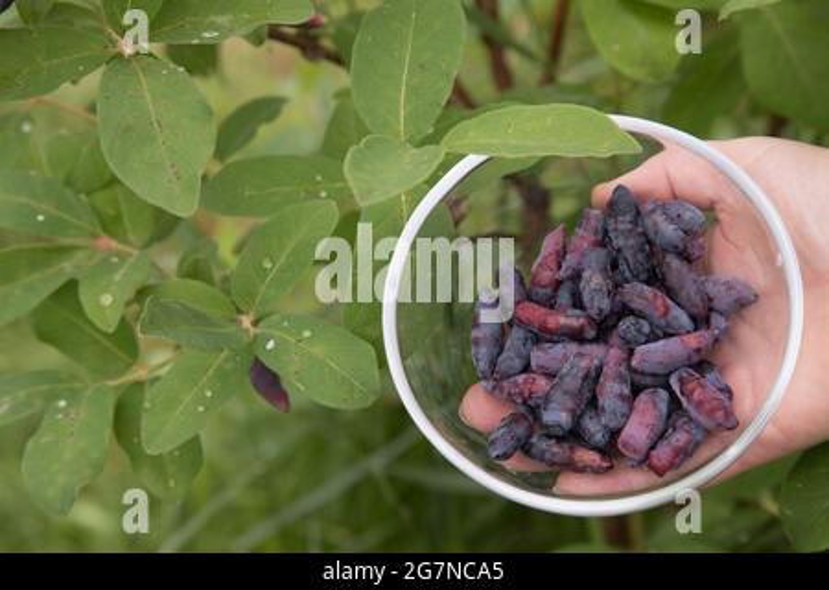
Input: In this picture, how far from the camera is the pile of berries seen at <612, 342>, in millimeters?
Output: Roughly 594 mm from the viewpoint.
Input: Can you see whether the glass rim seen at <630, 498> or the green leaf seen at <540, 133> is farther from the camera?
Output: The glass rim.
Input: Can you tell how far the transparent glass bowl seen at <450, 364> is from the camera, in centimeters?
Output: It's about 61.5 cm away.
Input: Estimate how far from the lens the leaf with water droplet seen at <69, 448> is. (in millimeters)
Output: 585 mm from the camera.
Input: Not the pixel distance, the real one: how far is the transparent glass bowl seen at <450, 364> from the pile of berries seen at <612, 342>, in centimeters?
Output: About 5.5 cm apart.
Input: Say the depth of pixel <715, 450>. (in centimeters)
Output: Depth: 59.2 cm.
